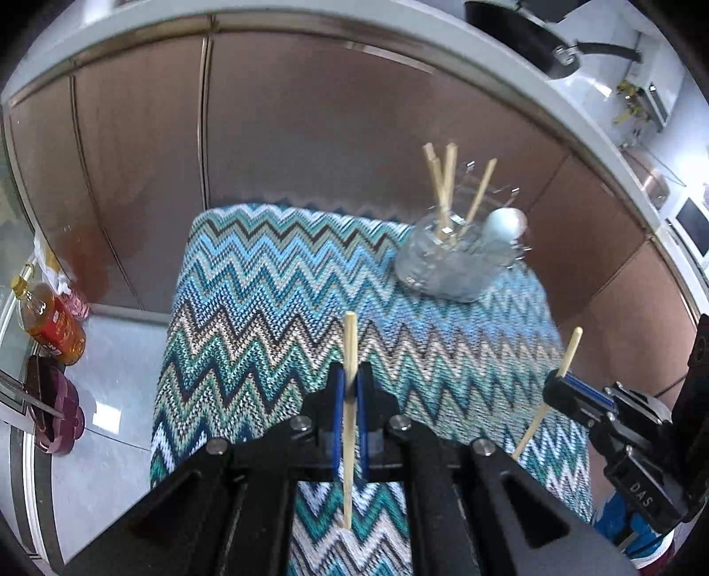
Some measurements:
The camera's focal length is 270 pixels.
Okay, the spot at pixel [479, 315] versus the spot at pixel [228, 263]: which one's closer to the camera?
The spot at pixel [228, 263]

Okay, the spot at pixel [284, 223] versus the spot at pixel [451, 115]: which one's closer to the camera?
The spot at pixel [451, 115]

Okay, the spot at pixel [443, 278] versus the spot at pixel [146, 302]: which one's closer to the camera?
The spot at pixel [443, 278]

Judging from the image, how far is the spot at pixel [284, 223] from the spot at pixel [479, 315]?
~32 centimetres

In this picture, how far from the camera is the spot at pixel [242, 100]?
~26 centimetres

The spot at pixel [451, 115] from the spot at pixel [228, 263], distance?
~35 centimetres

Distance of the spot at pixel [242, 100] relative to the spot at pixel [146, 302]?
~59 centimetres

